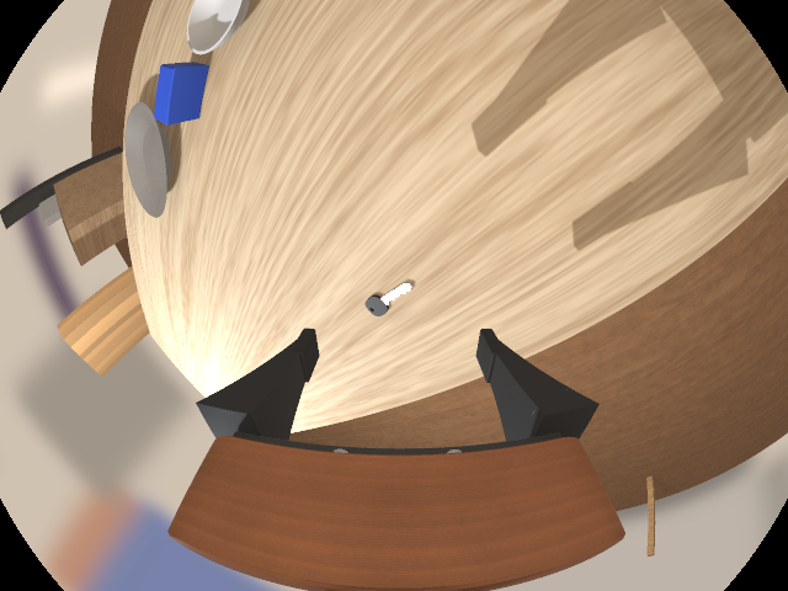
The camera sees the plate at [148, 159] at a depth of 24 cm.
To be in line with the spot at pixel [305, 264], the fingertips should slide 8 cm to the left.
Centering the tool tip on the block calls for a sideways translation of 19 cm to the left.
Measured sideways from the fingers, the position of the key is 1 cm to the left.
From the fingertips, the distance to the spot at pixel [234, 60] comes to 26 cm.
